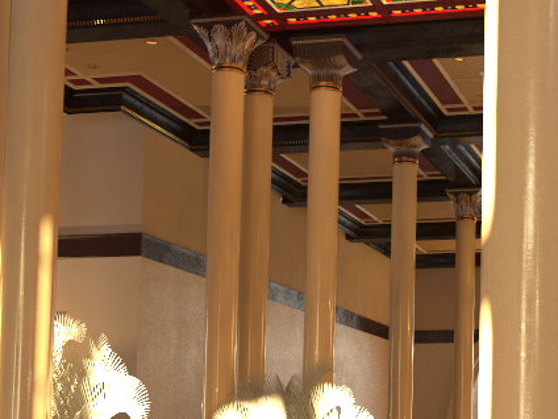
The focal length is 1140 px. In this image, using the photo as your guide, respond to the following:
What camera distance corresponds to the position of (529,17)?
3310mm

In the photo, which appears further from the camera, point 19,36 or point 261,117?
point 261,117

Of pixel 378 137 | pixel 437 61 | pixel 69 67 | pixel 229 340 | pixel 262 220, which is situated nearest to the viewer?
pixel 229 340

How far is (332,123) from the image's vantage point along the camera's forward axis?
13.5m

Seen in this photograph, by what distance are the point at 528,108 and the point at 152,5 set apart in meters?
10.1

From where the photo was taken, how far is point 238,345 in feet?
43.6

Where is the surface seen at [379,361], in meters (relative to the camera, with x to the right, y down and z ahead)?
(2.45, 3.67, 27.81)

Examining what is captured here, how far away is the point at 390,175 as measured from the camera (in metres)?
21.1

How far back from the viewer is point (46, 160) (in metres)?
8.03

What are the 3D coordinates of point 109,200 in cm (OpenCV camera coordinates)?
(-240, -7, 1751)

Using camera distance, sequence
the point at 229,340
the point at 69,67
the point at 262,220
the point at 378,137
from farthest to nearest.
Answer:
1. the point at 378,137
2. the point at 69,67
3. the point at 262,220
4. the point at 229,340

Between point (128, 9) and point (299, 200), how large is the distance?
9.05m

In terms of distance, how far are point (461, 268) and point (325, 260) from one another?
7561mm

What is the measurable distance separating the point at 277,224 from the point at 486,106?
18.7 metres

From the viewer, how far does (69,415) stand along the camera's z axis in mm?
8328

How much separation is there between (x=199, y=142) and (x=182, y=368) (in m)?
3.52

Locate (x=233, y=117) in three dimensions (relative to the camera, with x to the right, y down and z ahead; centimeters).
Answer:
(-47, -96, 1300)

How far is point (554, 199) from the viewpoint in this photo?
318 centimetres

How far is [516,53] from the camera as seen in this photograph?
3.31m

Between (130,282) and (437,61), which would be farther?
(130,282)

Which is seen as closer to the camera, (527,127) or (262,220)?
(527,127)

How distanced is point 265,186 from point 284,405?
8.70 feet

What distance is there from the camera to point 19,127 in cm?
804
